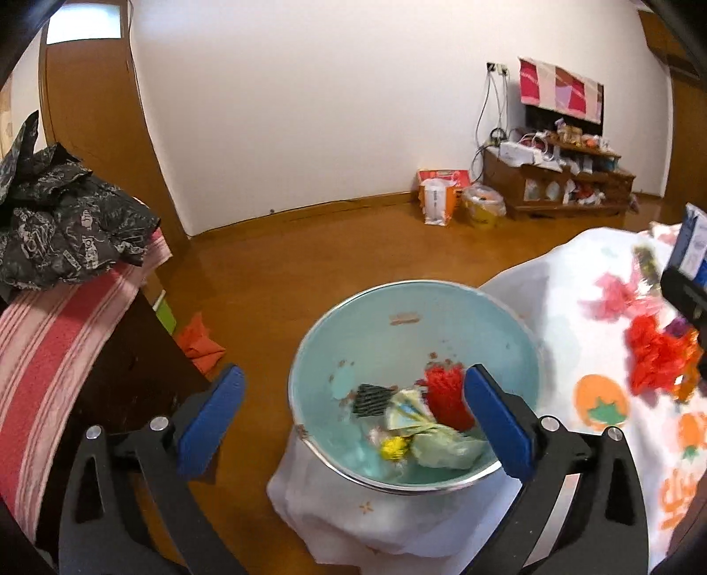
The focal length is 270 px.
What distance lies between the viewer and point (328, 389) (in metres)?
0.29

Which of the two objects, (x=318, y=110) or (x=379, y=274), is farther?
(x=318, y=110)

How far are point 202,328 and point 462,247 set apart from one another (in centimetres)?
139.8

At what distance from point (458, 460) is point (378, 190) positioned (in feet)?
6.14

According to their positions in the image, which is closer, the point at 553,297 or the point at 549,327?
the point at 549,327

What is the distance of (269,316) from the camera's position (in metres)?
1.20

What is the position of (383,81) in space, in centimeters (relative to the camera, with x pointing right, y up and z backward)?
(19.0, 132.5, -134.6)

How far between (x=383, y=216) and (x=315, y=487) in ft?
5.43

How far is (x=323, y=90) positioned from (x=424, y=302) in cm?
169.0

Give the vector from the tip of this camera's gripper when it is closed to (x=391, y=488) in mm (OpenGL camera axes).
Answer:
(24, -91, -10)

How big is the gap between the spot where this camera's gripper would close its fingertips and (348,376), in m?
0.21

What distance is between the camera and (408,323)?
1.072ft

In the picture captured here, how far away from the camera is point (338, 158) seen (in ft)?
5.57

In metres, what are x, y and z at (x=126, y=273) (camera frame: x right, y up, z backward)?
(-0.461, 0.037, -0.409)

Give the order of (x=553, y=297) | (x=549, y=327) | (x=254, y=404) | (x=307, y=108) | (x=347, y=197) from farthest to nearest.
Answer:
(x=347, y=197) > (x=307, y=108) > (x=254, y=404) > (x=553, y=297) > (x=549, y=327)

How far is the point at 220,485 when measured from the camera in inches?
24.28

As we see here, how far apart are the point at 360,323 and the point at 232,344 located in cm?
96.8

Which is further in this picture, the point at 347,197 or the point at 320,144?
the point at 347,197

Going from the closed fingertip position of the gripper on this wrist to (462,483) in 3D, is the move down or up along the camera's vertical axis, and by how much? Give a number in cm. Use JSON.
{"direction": "down", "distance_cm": 8.9}

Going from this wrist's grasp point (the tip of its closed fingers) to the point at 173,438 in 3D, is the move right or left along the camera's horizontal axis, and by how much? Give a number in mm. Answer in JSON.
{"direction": "left", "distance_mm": 52}

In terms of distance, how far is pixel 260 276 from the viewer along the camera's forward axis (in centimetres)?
145.9

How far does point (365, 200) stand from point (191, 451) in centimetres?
196.6

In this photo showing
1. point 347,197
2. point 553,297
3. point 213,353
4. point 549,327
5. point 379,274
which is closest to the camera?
point 549,327

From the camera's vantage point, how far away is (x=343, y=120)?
1522 millimetres

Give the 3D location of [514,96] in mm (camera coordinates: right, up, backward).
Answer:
(1154, 1403, -1328)

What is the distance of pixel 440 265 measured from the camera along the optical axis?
130.1 cm

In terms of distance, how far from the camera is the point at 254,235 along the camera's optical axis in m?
1.87
